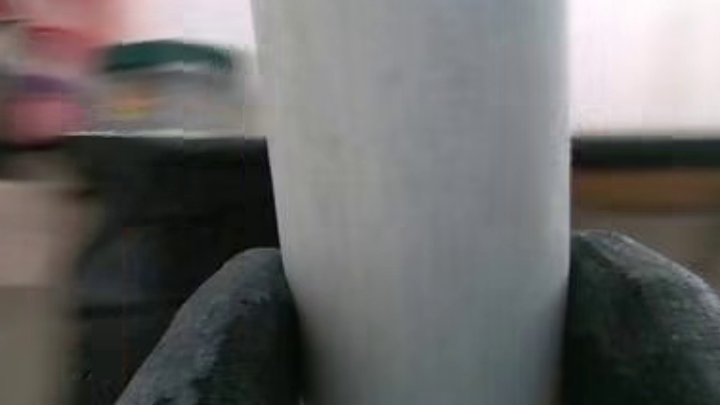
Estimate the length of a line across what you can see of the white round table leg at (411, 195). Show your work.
Physical size: about 3.2 cm
Edges: (278, 202), (568, 187)
Size in the image = sqrt((568 - 278)^2 + (202 - 187)^2) = 290 px
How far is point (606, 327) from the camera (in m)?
0.080
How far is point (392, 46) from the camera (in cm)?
7.4
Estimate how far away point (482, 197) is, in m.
0.078
